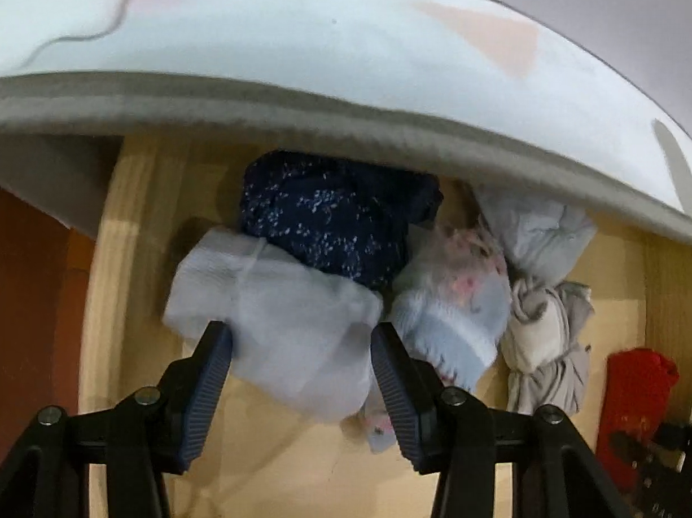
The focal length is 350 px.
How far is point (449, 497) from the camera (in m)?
0.044
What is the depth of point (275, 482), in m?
0.157
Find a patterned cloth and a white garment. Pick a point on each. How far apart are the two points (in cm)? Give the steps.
Patterned cloth: pixel (341, 217), depth ≈ 16.2 cm
White garment: pixel (300, 324), depth ≈ 13.3 cm
Difference across the image ≈ 4.7 cm
Depth difference = 16.2 − 13.3 = 2.9 cm
Straight-line distance = √(difference across the image² + depth difference²) = √(4.7² + 2.9²) = 5.5 cm
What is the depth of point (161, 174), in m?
0.125
